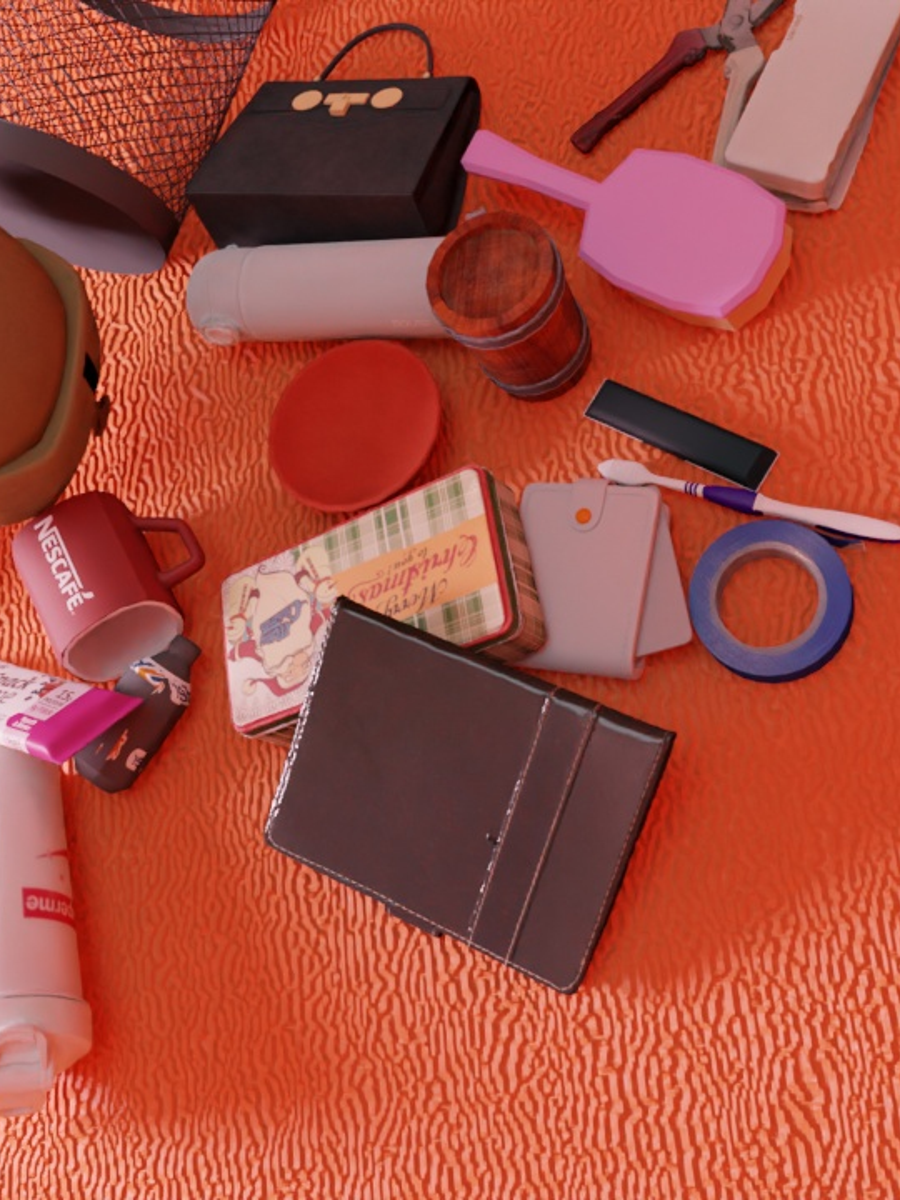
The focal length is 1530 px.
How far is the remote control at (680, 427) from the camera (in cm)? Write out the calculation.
Edges: (593, 396), (768, 472)
True size across the line of sight ≈ 11.6 cm
Size in pixels = √((768 − 593)² + (472 − 396)²) = 191 px
Distance = focal length × true size / size in pixels = 1530 × 11.6 / 191 = 92.9 cm
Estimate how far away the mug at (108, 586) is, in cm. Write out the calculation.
Edges: (79, 494), (152, 655)
True size across the line of sight ≈ 11.8 cm
Size in pixels = √((152 − 79)² + (655 − 494)²) = 177 px
Distance = focal length × true size / size in pixels = 1530 × 11.8 / 177 = 102.0 cm
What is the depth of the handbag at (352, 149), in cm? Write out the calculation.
Edges: (186, 186), (466, 186)
True size across the line of sight ≈ 19.9 cm
Size in pixels = 466 − 186 = 280 px
Distance = focal length × true size / size in pixels = 1530 × 19.9 / 280 = 108.7 cm
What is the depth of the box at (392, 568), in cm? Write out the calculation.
Edges: (224, 654), (530, 551)
True size across the line of sight ≈ 19.7 cm
Size in pixels = √((530 − 224)² + (654 − 551)²) = 323 px
Distance = focal length × true size / size in pixels = 1530 × 19.7 / 323 = 93.3 cm
